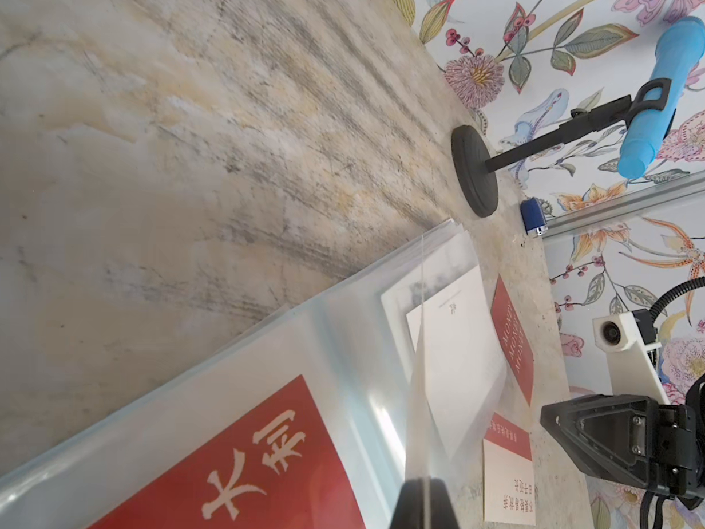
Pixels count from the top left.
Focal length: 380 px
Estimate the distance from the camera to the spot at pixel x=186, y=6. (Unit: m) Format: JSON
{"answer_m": 0.206}

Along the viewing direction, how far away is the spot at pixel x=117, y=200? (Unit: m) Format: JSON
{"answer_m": 0.159}

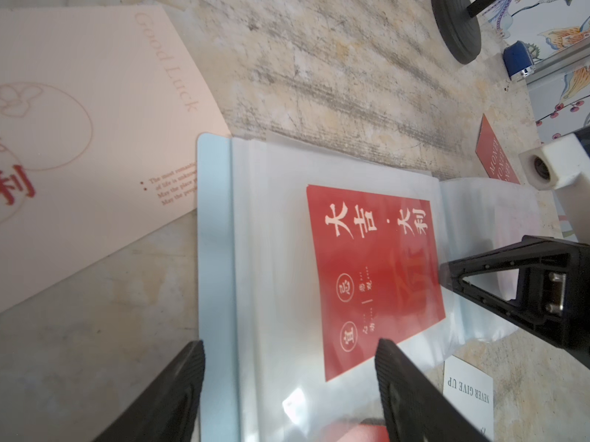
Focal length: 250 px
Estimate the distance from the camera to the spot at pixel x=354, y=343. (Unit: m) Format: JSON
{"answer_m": 0.142}

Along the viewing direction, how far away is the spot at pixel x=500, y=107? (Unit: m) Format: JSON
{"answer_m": 0.435}

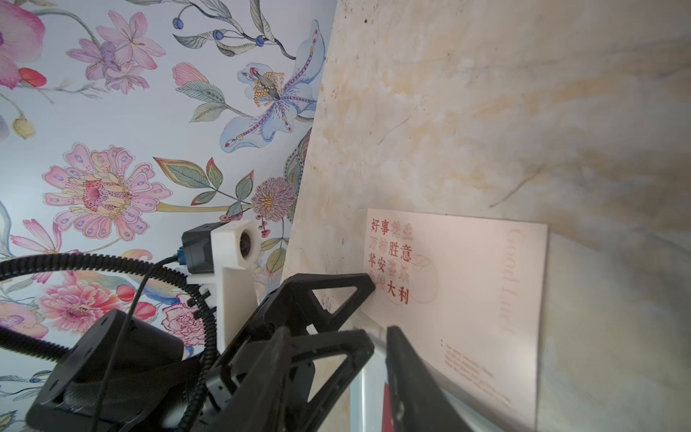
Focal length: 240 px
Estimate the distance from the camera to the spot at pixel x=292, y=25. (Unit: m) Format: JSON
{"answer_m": 0.361}

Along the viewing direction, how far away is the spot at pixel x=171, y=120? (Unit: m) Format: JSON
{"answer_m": 0.357}

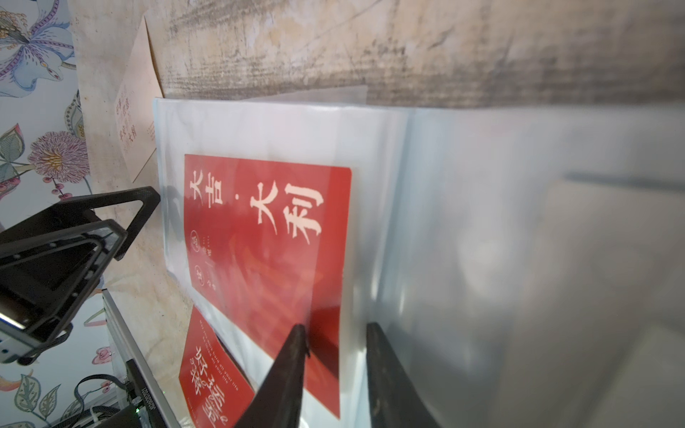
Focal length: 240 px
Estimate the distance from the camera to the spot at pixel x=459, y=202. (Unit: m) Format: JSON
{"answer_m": 0.068}

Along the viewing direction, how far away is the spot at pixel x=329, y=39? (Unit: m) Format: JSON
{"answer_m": 0.093}

